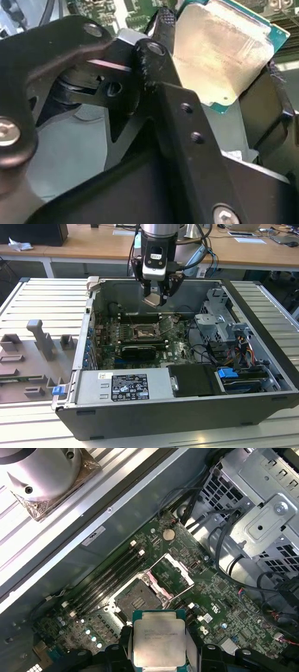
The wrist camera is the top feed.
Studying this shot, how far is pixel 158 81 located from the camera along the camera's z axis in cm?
9.5

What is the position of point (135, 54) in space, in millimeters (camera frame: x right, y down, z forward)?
(-4, -19, 111)

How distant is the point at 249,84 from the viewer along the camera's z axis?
0.147 meters

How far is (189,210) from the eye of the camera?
6.3cm

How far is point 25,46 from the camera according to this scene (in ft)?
0.281

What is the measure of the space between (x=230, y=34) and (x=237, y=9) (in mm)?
10

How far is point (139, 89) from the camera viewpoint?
0.333ft

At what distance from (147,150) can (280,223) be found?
3.4 centimetres

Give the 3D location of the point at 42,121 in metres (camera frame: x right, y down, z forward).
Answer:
(-0.029, 0.002, 0.097)

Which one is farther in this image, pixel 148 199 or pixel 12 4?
pixel 12 4

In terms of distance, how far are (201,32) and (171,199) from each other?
0.268ft

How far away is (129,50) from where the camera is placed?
0.374 feet

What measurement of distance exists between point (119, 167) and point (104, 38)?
4.5 cm

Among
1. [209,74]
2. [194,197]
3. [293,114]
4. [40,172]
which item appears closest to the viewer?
[194,197]

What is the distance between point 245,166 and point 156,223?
0.033 m

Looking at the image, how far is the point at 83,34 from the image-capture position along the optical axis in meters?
0.100

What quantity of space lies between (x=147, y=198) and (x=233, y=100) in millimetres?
96

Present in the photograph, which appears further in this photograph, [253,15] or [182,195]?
[253,15]

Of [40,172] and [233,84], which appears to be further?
[40,172]

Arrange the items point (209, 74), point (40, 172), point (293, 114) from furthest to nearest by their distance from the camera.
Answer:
point (40, 172) → point (209, 74) → point (293, 114)

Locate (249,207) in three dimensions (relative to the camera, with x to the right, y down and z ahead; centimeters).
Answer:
(2.2, 2.1, 7.7)

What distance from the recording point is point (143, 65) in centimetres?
10.1

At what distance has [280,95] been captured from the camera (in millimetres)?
128
